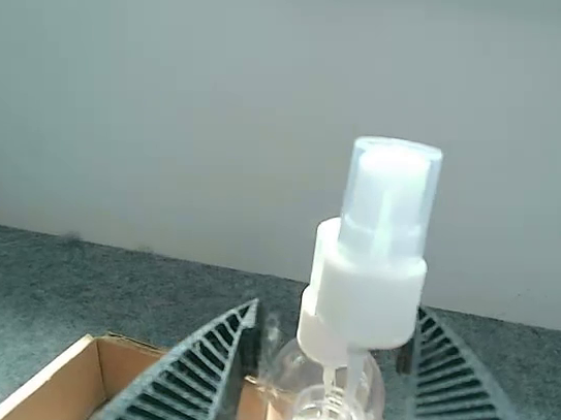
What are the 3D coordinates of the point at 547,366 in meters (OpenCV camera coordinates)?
(0.172, 0.102, 0.292)

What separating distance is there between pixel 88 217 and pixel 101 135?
0.233 feet

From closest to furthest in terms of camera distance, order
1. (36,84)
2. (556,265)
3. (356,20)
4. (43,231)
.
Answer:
(356,20), (556,265), (36,84), (43,231)

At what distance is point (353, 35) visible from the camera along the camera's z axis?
11.12 inches

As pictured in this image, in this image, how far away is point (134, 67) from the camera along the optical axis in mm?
322

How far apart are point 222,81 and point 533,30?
0.619 ft

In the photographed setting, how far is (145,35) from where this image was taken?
311 millimetres

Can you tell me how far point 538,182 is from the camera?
0.292 metres

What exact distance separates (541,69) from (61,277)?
1.121 feet

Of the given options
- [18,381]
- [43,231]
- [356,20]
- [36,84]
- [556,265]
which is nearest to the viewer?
[18,381]

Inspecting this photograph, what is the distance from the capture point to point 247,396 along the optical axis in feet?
0.694

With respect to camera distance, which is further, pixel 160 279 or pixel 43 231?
pixel 43 231

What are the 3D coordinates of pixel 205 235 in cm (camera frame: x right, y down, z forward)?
(-5.8, 2.0, 36.4)

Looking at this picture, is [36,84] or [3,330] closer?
[3,330]

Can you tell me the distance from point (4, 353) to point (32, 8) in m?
0.220

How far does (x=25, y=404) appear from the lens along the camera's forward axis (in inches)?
7.56

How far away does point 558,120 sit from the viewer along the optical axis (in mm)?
275

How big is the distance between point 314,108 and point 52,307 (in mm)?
214

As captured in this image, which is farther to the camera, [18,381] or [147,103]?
[147,103]

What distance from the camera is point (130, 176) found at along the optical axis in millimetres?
357

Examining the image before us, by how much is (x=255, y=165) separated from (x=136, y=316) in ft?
0.421

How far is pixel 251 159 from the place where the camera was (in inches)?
12.98

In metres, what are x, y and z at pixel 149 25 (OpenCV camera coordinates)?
(-0.084, -0.118, 0.308)
